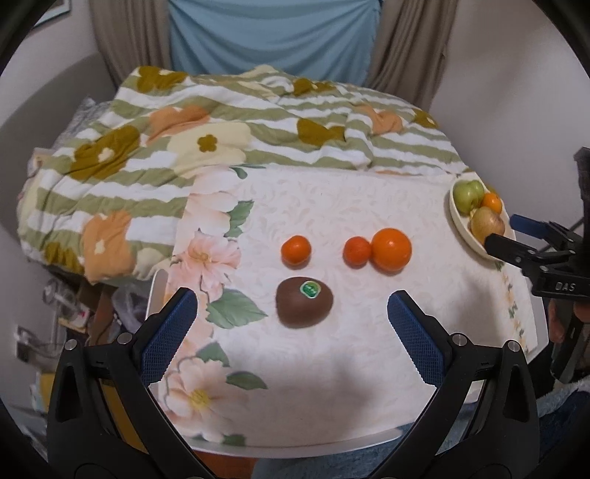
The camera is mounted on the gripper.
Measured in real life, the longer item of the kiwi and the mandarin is the kiwi.
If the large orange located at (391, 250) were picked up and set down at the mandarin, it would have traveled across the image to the left.
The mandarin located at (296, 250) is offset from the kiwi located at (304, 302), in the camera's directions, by 8 mm to the left, 49 mm up and 43 mm forward.
